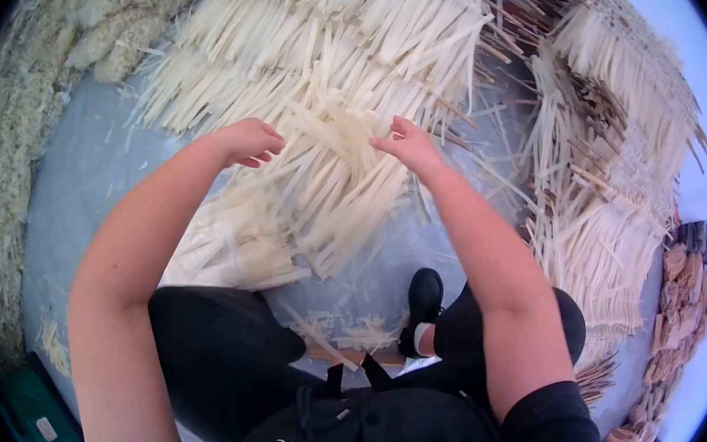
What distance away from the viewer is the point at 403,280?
693 mm

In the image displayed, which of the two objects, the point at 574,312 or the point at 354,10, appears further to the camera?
the point at 354,10

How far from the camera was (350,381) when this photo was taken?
2.060 ft

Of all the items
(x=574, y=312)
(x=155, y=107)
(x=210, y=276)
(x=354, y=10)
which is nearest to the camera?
(x=574, y=312)

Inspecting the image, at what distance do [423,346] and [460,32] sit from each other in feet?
2.77

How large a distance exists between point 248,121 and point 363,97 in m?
0.42

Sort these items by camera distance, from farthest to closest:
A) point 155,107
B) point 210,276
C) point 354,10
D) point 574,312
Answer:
point 155,107, point 354,10, point 210,276, point 574,312

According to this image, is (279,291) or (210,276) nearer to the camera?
(210,276)

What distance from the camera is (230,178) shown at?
2.022 feet

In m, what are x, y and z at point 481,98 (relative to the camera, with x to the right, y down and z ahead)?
(0.463, -0.443, 0.796)

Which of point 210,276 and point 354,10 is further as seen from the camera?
point 354,10

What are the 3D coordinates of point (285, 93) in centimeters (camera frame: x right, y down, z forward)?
(-18.2, -34.3, 63.0)

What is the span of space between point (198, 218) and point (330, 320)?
16.56 inches

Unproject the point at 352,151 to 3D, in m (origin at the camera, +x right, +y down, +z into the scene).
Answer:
(-0.001, -0.161, 0.599)

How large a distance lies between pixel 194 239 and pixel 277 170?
26.6 centimetres

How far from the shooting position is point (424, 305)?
0.61 m

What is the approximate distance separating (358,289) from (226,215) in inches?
14.92

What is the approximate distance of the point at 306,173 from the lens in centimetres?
63.6

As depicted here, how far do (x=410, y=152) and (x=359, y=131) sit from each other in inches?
9.19

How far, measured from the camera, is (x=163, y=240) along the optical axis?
202 millimetres

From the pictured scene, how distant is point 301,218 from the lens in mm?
639

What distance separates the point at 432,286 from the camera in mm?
652

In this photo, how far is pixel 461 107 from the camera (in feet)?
2.38
